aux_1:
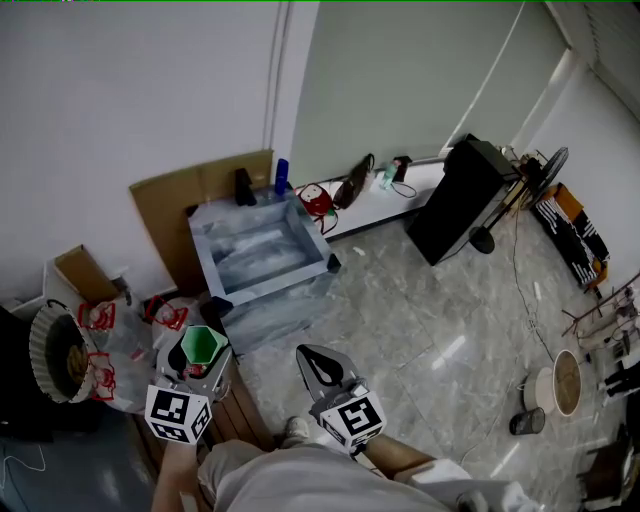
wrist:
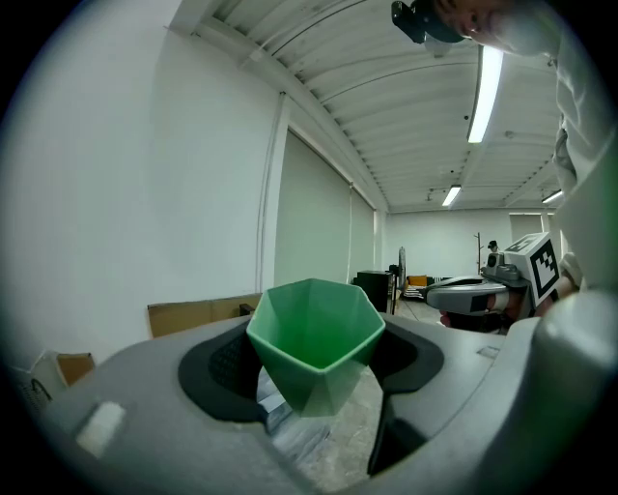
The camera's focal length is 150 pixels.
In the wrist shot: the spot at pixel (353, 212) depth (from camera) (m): 2.61
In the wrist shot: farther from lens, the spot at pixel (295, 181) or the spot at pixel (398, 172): spot at pixel (398, 172)
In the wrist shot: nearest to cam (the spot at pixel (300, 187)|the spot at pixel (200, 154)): spot at pixel (200, 154)
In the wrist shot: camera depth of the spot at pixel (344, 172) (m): 2.14
